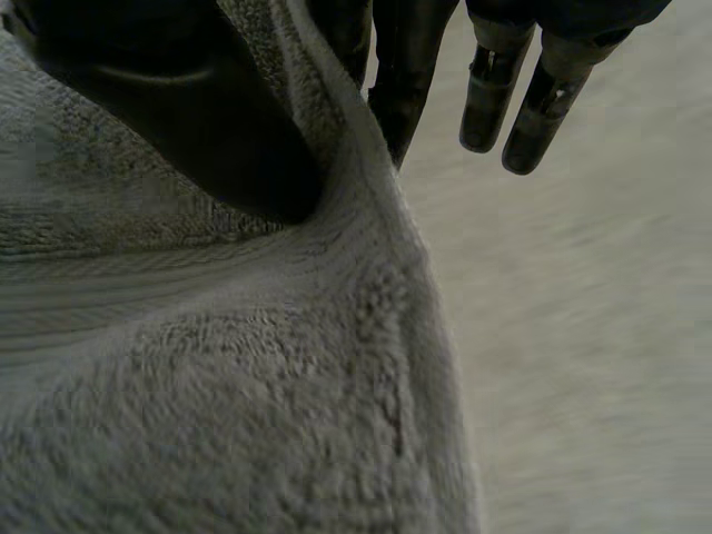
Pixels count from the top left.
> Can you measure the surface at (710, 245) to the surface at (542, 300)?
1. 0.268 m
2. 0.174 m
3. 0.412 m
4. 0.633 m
2.
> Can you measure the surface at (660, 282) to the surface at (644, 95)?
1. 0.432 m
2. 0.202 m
2.
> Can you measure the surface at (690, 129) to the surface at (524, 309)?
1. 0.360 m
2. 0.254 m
2.
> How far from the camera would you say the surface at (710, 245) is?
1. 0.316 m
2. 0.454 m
2.
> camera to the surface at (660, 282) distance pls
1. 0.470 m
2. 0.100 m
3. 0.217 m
1.
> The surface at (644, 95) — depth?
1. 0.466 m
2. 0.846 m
1.
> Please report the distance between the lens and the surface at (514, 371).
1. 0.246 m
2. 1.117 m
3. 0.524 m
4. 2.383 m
3.
